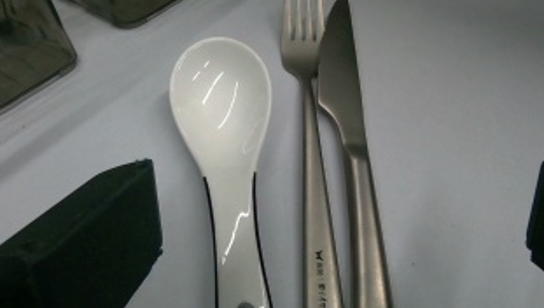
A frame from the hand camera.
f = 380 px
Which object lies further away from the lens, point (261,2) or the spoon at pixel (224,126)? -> Point (261,2)
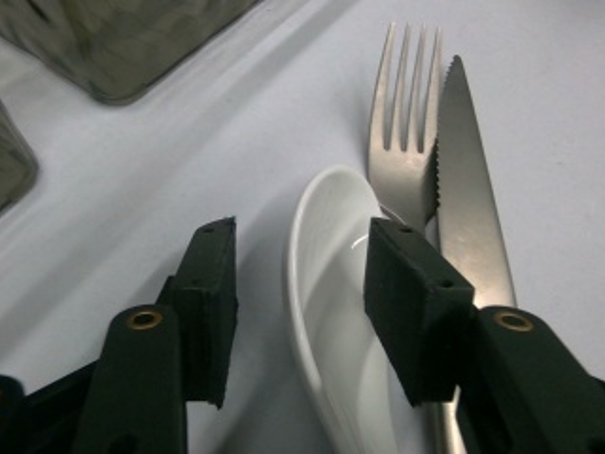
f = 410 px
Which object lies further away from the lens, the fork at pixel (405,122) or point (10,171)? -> The fork at pixel (405,122)
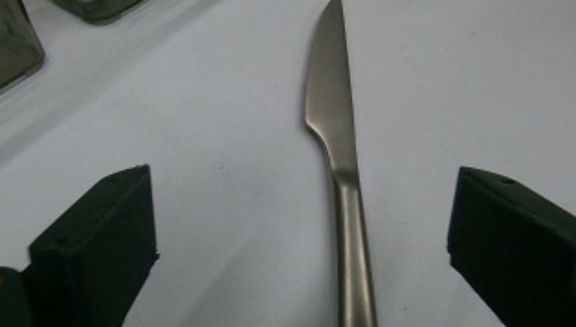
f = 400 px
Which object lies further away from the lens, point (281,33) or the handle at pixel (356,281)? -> Point (281,33)
